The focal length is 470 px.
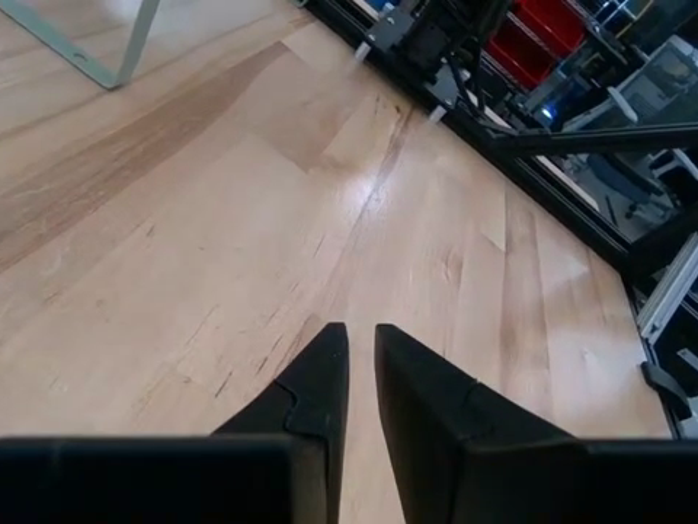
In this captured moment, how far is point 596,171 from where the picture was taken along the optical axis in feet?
9.494

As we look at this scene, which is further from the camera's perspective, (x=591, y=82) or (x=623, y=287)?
(x=591, y=82)

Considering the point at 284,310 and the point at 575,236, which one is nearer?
the point at 284,310

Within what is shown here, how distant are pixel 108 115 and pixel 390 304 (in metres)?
0.192

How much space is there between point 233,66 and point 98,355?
0.259m

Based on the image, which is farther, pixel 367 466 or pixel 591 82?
pixel 591 82

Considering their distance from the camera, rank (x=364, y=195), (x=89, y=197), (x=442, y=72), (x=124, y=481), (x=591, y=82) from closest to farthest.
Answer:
(x=124, y=481)
(x=89, y=197)
(x=364, y=195)
(x=442, y=72)
(x=591, y=82)

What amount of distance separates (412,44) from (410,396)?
0.511 meters

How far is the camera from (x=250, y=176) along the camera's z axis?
0.934 feet

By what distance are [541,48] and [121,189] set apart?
389.6 centimetres

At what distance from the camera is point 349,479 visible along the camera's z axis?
0.202 m

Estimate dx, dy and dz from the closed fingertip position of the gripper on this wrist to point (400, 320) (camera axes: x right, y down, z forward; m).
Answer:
(0.027, 0.016, 0.178)

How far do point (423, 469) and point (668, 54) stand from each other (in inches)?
150.74

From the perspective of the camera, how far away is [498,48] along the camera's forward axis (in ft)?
11.874

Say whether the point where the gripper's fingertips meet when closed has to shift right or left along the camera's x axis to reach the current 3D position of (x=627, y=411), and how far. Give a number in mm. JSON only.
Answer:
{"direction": "right", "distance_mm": 223}

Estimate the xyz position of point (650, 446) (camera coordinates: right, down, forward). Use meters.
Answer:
(0.023, 0.014, 0.036)

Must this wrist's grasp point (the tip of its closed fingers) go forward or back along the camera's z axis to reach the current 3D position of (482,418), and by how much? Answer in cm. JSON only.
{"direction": "back", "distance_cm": 4.6}

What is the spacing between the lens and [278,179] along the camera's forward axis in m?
0.300

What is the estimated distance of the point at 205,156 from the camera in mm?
272

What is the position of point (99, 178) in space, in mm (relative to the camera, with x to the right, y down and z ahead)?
(-119, -40, 217)

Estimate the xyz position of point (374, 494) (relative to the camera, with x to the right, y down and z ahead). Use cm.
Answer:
(1.1, 10.1, 20.4)

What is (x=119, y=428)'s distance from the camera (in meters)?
0.159

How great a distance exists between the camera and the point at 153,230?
0.714ft

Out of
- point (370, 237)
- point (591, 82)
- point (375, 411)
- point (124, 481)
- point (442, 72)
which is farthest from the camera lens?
point (591, 82)

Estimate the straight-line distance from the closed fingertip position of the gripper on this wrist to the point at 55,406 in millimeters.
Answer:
113

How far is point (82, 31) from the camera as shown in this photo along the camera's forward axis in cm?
27.2

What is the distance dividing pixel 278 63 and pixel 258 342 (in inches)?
10.83
